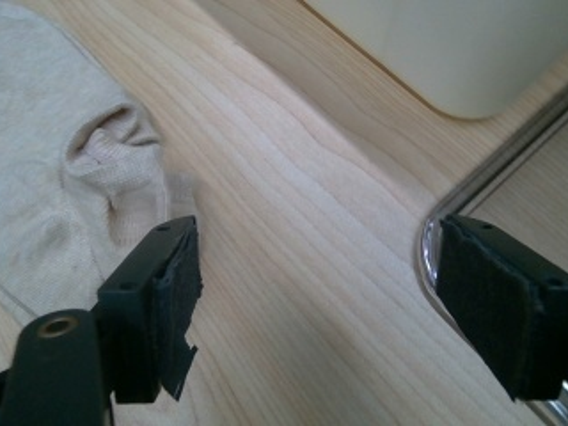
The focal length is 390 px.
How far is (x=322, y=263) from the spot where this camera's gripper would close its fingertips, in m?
0.042

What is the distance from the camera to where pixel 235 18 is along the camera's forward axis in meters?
0.199

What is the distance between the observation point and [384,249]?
15.4 centimetres

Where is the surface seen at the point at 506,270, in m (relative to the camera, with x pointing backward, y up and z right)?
(-0.072, -0.011, 0.042)

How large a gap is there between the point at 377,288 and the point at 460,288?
0.061 meters

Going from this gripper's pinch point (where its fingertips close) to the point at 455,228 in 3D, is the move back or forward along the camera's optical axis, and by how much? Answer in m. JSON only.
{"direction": "back", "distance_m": 0.022}

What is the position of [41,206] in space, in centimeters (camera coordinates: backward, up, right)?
(-15.6, 0.3, -9.8)

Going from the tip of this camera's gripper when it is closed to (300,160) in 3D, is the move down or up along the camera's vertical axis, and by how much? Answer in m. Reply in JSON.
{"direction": "up", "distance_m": 0.029}

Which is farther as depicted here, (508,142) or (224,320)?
(508,142)

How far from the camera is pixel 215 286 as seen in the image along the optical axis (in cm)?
14.6

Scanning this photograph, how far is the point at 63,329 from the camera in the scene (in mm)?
63

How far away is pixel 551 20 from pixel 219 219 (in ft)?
0.436

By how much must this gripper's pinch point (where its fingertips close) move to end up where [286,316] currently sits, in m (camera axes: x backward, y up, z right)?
(-0.031, -0.032, -0.008)

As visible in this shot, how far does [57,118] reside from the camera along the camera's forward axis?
0.567 ft

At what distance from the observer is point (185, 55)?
18.9cm

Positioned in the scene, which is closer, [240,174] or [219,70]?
[240,174]

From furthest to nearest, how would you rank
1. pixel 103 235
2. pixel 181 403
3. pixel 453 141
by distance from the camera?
pixel 453 141 → pixel 103 235 → pixel 181 403

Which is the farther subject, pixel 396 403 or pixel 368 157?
pixel 368 157

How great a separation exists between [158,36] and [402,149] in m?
0.132

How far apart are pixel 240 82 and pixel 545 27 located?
4.77 inches

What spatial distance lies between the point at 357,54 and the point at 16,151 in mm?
163

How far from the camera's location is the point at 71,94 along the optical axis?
17.8cm

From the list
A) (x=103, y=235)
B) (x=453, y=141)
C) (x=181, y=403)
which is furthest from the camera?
(x=453, y=141)

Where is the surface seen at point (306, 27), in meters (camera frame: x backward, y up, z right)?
(-0.198, 0.096, 0.011)

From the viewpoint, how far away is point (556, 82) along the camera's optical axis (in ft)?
0.619

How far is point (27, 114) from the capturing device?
17.3 cm

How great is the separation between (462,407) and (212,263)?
0.103 m
